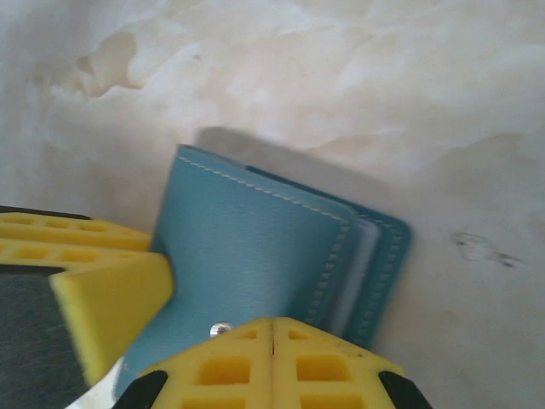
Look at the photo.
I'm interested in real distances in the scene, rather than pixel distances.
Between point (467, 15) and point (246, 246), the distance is 0.088 m.
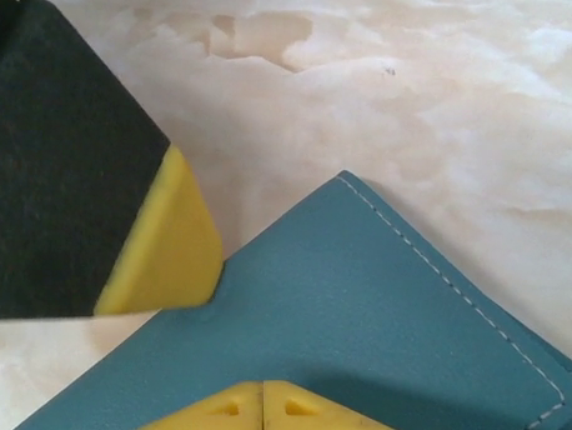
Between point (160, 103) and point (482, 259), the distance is 0.114 m.
